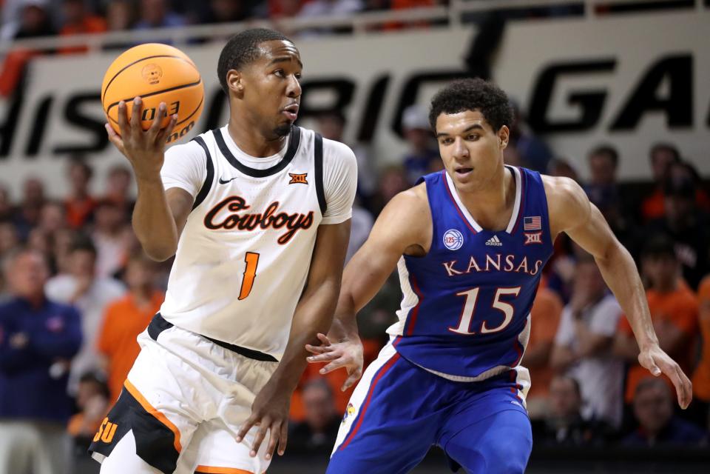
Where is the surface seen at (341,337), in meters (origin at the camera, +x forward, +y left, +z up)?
(9.10, 0.06, -0.44)

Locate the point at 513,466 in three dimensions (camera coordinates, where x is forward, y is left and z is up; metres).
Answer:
(9.15, -0.71, -1.02)

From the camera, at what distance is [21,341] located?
16266 millimetres

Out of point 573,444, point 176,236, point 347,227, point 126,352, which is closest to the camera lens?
point 176,236

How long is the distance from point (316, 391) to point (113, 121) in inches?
340

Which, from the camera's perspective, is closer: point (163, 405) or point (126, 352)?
point (163, 405)

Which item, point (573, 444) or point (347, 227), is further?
point (573, 444)

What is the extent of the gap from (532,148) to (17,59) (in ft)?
27.2

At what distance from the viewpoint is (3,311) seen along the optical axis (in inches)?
652

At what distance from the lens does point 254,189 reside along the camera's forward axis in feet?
28.9

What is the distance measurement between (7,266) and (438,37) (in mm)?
5843

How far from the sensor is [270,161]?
351 inches

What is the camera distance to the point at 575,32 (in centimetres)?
2164

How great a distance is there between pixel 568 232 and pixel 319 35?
13.9 m

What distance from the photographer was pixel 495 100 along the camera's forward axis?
32.9 ft

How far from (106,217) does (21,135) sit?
4200mm

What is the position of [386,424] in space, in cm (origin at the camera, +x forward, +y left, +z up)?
(996, -15, -91)

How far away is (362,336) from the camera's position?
1706cm

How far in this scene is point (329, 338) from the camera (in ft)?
29.6

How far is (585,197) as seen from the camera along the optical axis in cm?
1030

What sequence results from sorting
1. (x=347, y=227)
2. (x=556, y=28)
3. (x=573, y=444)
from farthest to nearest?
(x=556, y=28)
(x=573, y=444)
(x=347, y=227)

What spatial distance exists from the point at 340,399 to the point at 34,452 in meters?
2.69

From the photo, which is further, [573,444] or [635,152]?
[635,152]
